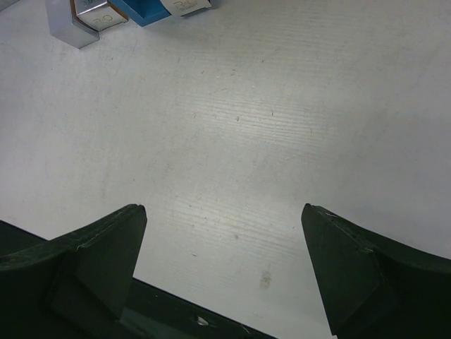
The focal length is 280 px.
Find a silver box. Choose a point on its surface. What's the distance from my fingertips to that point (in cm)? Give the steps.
Where the fingertips would meet: at (218, 203), depth: about 14.9 cm
Silver box: at (66, 28), depth: about 33.2 cm
Forward = object depth - fingertip depth = 33.2 - 14.9 = 18.3 cm
Right of the fingertips: about -18.8 cm
Down from the fingertips: about -18.8 cm
Straight-line distance = sqrt(forward^2 + right^2 + down^2) = sqrt(18.3^2 + (-18.8)^2 + (-18.8)^2) = 32.3 cm
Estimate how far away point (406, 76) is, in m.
0.259
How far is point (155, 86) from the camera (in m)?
0.343
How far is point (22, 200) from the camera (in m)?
0.415
